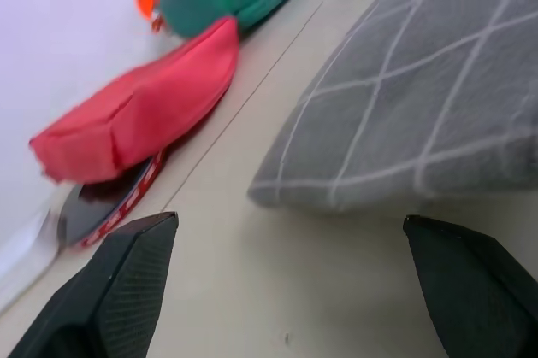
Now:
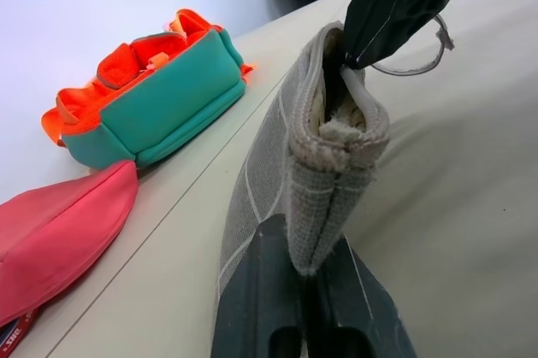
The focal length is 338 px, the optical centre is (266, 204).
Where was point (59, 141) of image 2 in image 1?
[152, 20]
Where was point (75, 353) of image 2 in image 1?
[215, 169]
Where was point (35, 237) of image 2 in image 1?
[160, 77]
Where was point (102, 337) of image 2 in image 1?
[239, 152]
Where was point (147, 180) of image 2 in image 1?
[246, 44]
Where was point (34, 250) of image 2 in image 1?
[161, 88]
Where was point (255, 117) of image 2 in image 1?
out of view
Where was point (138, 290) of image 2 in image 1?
[267, 114]
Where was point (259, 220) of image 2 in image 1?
out of view
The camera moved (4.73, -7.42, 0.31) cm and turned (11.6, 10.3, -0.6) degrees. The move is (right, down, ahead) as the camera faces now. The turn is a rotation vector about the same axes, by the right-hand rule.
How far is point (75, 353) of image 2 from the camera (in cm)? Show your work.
Same point in image 1: (215, 169)
Lens distortion: small
With the camera's turn undone = (215, 169) rotated by (-11.6, -10.3, 0.6) degrees = (150, 237)
Parallax in y = 237 - 353 = -116 px
Pixels from centre = 237 - 204 = 33 px
Depth = (focal length * move down - pixels from centre * move ahead) / parallax = (338 * (-7.42) - 33 * 0.31) / (-116) = (-2507.96 - 10.23) / (-116) = -2518.19 / (-116) = 21.7 cm
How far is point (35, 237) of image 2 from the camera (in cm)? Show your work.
Same point in image 1: (160, 77)
Lens distortion: small
With the camera's turn undone = (160, 77) rotated by (-11.6, -10.3, 0.6) degrees = (98, 143)
Parallax in y = 143 - 237 = -94 px
Pixels from centre = 143 - 204 = -61 px
Depth = (focal length * move down - pixels from centre * move ahead) / parallax = (338 * (-7.42) - (-61) * 0.31) / (-94) = (-2507.96 - (-18.91)) / (-94) = -2489.05 / (-94) = 26.5 cm
